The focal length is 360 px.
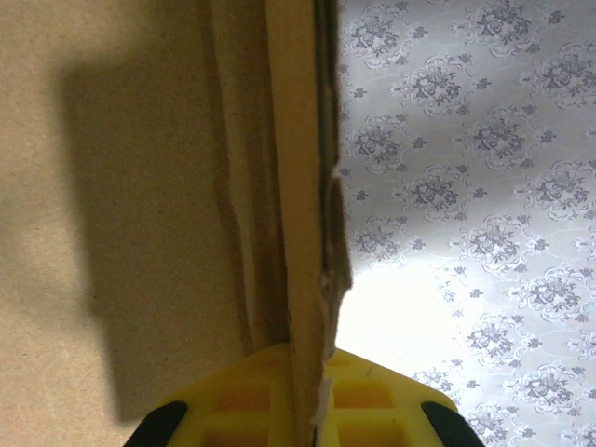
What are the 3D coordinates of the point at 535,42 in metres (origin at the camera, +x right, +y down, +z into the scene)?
(0.240, -0.185, 0.366)

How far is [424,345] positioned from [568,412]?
178 millimetres

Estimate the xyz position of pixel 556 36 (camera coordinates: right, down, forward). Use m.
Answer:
(0.258, -0.188, 0.362)

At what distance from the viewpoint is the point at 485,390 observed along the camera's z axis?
0.436 m

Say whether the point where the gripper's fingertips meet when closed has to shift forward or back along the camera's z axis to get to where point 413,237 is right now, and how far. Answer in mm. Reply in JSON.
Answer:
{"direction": "forward", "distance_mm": 330}

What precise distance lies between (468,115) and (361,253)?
0.636 ft

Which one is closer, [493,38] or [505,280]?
[493,38]

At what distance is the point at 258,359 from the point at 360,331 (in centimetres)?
39.8

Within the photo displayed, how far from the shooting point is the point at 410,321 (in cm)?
44.1

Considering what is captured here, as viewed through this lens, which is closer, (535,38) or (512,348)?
(535,38)

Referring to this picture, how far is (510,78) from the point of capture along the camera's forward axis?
376 millimetres

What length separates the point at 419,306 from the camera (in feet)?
1.430

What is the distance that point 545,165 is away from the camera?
383 mm

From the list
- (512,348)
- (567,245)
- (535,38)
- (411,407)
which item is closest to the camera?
(411,407)

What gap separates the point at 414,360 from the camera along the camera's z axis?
17.63 inches

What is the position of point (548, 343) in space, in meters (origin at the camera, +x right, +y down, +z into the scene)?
(0.285, 0.137, 0.412)

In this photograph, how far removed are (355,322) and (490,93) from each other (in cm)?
30.2

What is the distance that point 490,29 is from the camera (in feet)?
1.221

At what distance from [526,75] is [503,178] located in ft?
0.349

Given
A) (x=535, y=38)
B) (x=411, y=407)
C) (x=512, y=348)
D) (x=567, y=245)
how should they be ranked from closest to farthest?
(x=411, y=407) < (x=535, y=38) < (x=567, y=245) < (x=512, y=348)

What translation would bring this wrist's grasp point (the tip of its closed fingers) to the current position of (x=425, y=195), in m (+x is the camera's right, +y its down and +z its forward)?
(0.142, -0.068, 0.320)

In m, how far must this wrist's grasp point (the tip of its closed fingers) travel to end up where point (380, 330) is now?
0.383

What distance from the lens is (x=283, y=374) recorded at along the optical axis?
0.245ft

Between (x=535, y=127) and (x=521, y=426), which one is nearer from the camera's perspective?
(x=535, y=127)

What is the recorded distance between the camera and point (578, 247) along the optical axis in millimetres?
390

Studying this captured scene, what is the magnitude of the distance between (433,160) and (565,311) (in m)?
0.225

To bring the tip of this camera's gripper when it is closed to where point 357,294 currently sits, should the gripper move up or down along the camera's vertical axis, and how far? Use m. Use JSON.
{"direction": "down", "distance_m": 0.052}
